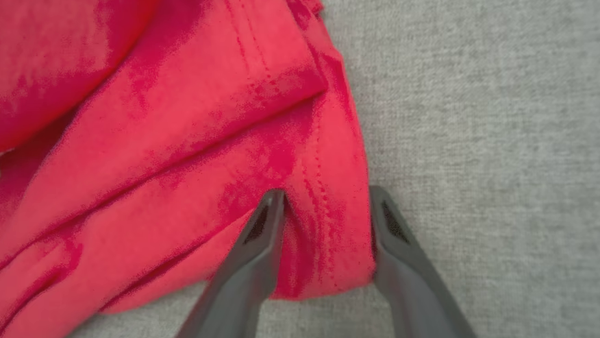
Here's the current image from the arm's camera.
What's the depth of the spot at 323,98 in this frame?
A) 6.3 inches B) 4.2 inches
B
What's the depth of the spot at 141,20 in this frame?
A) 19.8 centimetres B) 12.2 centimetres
B
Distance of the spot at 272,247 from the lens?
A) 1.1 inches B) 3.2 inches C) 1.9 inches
B
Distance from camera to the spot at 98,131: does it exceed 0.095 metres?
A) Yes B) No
A
